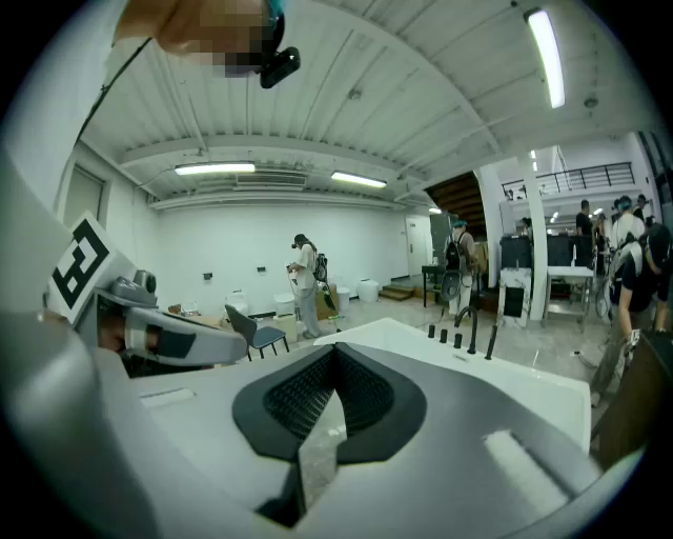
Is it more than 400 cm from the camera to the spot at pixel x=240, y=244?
No
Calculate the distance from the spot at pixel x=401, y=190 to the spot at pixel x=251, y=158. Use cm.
Approx. 368 cm
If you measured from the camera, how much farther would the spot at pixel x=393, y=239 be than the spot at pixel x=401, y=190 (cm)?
Approx. 99 cm
